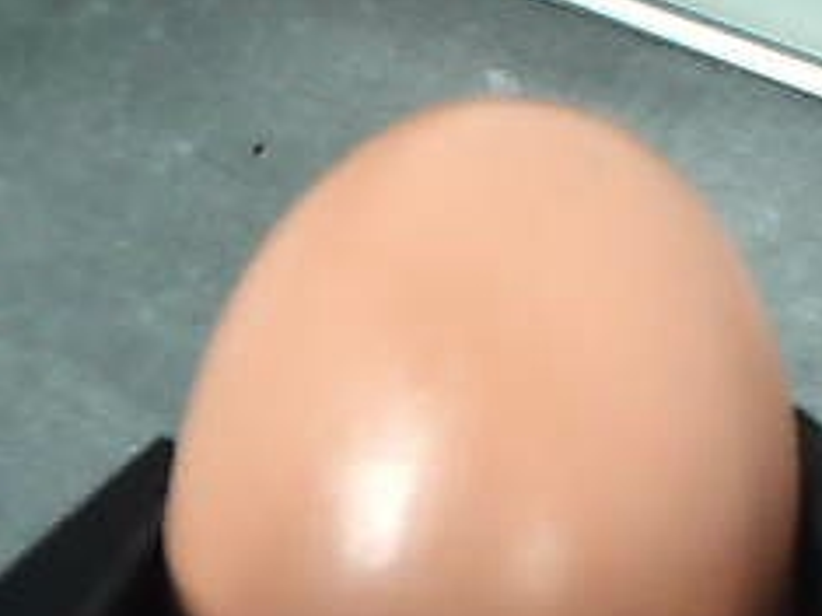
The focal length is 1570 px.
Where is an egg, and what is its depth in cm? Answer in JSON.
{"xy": [487, 502], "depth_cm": 8.8}
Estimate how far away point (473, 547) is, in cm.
8.8
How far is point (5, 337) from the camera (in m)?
0.410
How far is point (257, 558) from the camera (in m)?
0.092
